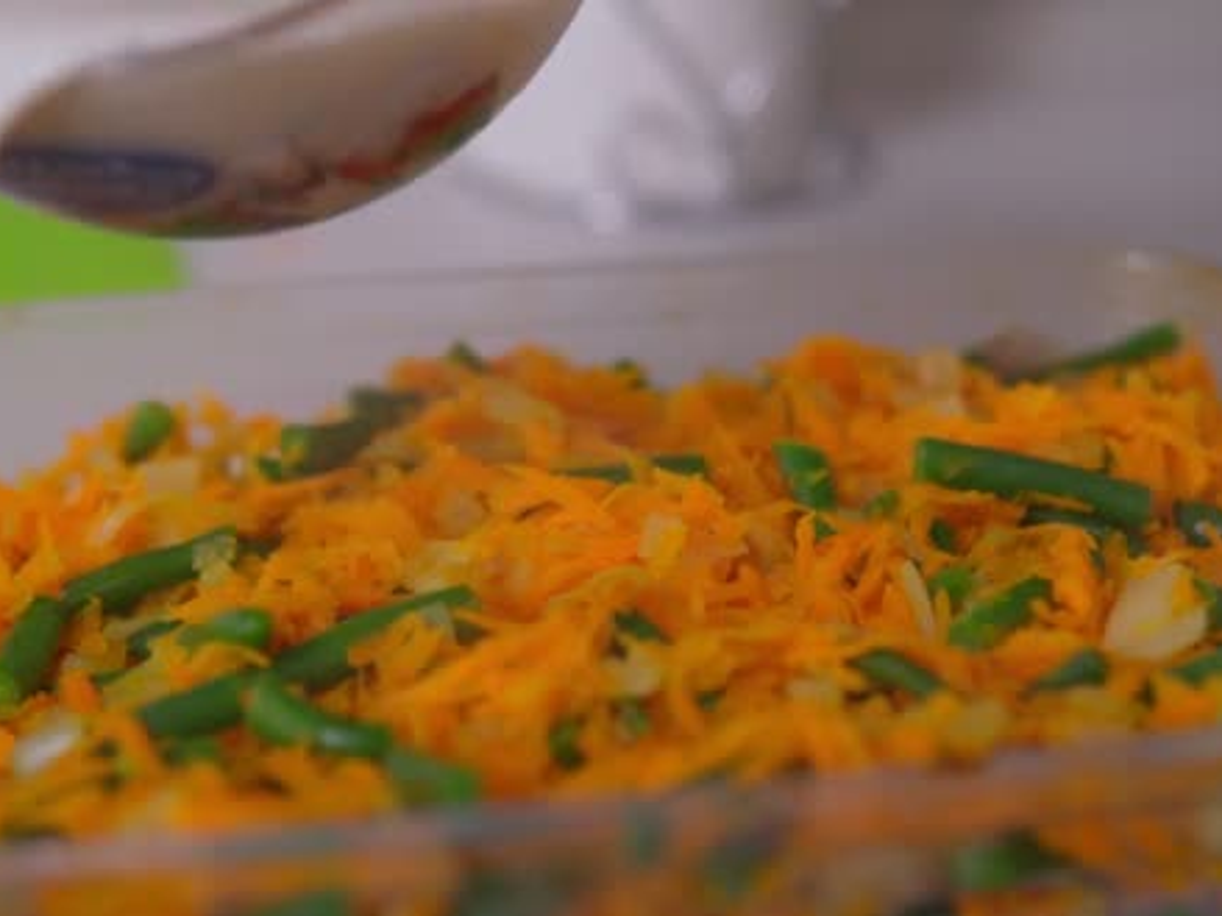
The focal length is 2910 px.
Prompt: Does the surface at (861, 569) fall at a range of less than 80cm from the camera?
Response: Yes.

Prompt: How far is the green bean piece at (288, 666) from me, looking through this camera, in cm?
Response: Roughly 36.4cm.

Prompt: Would the surface at (182, 101) be more than 52cm from the camera in this shot?
Response: No.

